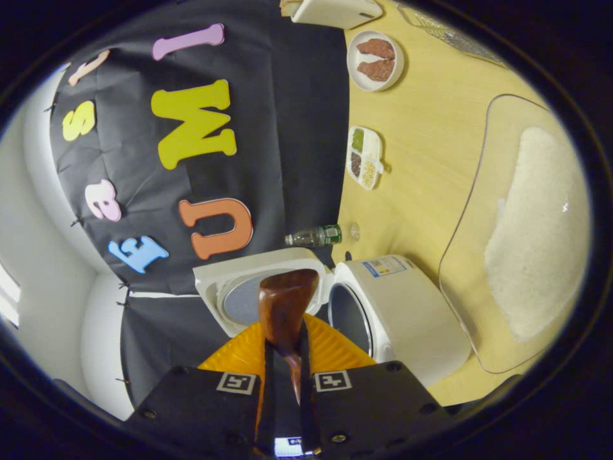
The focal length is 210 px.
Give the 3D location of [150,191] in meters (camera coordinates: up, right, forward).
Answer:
(0.187, -0.638, 0.652)

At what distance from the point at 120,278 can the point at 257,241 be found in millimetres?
995

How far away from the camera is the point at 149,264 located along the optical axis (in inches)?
33.22

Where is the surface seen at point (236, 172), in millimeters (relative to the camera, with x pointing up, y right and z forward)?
(248, -259, 714)

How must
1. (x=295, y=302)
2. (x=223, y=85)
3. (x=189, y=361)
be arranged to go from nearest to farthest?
(x=295, y=302) < (x=223, y=85) < (x=189, y=361)

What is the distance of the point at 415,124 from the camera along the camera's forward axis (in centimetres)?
30.3

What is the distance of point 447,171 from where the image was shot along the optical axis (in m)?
0.27

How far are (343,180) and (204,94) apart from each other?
26.25 inches

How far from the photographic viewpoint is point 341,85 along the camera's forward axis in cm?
58.2

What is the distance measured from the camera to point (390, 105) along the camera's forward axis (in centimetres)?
35.0

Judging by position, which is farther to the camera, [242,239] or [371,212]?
[242,239]

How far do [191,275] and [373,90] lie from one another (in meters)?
1.16

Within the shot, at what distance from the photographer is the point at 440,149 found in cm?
26.4

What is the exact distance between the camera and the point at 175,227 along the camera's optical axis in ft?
2.53

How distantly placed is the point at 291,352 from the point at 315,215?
0.80m

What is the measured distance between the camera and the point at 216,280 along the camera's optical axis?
0.27 metres

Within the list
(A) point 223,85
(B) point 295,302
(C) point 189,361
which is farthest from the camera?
(C) point 189,361

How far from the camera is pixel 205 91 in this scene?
1.638ft

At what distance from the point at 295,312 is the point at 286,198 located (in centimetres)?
74.4

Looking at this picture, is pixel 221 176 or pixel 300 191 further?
pixel 300 191

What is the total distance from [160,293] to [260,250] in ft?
2.43

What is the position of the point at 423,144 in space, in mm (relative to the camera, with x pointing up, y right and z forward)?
(180, 223, 305)

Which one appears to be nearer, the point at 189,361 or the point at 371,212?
the point at 371,212
